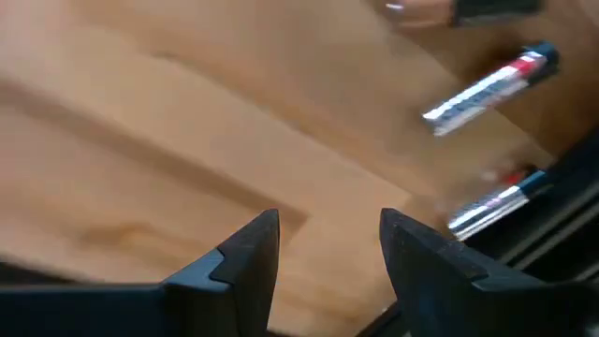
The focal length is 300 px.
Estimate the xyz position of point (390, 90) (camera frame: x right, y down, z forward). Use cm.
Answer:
(3.5, -3.1, 12.2)

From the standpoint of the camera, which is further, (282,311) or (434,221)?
(282,311)

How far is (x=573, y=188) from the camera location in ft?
0.451

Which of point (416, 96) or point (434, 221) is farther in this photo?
point (434, 221)

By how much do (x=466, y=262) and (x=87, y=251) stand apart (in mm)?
174

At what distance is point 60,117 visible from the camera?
11.6 cm

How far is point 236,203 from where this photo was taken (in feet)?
0.479

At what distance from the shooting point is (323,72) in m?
0.116

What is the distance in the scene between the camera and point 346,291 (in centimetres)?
19.1

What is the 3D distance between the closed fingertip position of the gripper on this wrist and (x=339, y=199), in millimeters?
42

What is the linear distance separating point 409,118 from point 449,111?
1.6 cm

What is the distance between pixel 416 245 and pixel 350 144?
0.212 feet

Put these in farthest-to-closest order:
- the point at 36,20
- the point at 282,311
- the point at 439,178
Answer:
the point at 282,311, the point at 439,178, the point at 36,20

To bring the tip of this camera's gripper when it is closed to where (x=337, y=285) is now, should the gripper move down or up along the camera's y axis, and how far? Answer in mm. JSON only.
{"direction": "down", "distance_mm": 55}

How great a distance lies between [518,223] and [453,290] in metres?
0.118

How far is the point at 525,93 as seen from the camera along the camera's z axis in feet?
0.419

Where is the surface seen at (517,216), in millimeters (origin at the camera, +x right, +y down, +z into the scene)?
(108, 25, 152)

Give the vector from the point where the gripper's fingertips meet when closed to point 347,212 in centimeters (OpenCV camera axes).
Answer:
(1.2, 0.4, 4.6)

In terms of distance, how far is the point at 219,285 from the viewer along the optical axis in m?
0.056

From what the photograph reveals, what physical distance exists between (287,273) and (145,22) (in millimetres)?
142

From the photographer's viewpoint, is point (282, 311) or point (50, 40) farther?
point (282, 311)

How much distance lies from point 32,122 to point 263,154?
0.090m

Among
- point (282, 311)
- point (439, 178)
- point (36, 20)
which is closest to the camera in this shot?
point (36, 20)

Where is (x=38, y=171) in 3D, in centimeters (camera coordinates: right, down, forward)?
(-11.3, 0.2, 12.7)

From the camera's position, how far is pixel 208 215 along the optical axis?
0.488ft

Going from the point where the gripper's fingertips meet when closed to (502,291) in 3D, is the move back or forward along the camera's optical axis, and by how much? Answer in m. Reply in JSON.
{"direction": "back", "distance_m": 0.059}

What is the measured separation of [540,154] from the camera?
146mm
